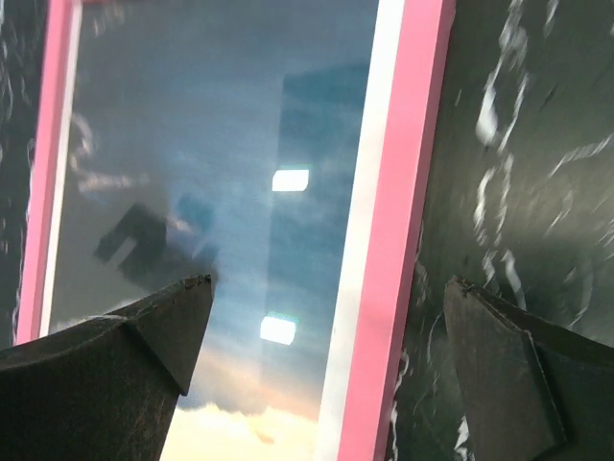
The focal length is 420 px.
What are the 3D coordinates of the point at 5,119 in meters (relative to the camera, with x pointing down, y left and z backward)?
(-0.110, 0.297, -0.439)

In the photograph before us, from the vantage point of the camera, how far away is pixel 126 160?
327 millimetres

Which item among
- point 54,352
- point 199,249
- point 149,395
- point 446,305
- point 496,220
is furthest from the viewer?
point 199,249

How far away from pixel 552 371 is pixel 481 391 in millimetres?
40

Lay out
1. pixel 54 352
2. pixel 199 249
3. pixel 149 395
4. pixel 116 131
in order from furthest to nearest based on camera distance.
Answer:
pixel 116 131 > pixel 199 249 > pixel 149 395 > pixel 54 352

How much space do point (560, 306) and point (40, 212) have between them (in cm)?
39.7

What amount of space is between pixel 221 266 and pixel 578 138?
216 mm

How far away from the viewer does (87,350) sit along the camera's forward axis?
0.083 metres

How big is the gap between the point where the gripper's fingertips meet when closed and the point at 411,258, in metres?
0.082

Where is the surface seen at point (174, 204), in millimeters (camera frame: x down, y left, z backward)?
(-18, 92, -301)

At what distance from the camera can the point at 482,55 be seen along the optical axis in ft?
0.671

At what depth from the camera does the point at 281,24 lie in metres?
0.260

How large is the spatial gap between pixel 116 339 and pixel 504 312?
9.0cm

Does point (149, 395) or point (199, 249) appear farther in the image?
point (199, 249)

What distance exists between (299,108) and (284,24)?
0.183 feet

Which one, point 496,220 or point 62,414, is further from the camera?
point 496,220

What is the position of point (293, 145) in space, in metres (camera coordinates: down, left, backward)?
(-0.051, 0.008, -0.252)

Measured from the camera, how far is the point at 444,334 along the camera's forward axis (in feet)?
0.693

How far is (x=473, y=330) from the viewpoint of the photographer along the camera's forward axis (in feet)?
0.368

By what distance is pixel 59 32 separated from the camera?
0.367 m

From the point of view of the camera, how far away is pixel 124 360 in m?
0.094

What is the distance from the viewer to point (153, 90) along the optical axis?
12.31 inches

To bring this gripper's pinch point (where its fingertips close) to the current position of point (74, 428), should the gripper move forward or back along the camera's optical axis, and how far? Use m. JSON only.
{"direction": "back", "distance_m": 0.072}

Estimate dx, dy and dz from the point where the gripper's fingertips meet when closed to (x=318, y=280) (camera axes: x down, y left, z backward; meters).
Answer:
(0.010, 0.000, -0.093)

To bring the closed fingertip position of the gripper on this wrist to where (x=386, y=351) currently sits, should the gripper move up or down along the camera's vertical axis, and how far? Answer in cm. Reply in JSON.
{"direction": "down", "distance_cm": 4.3}

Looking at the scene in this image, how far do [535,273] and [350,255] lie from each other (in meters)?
0.095
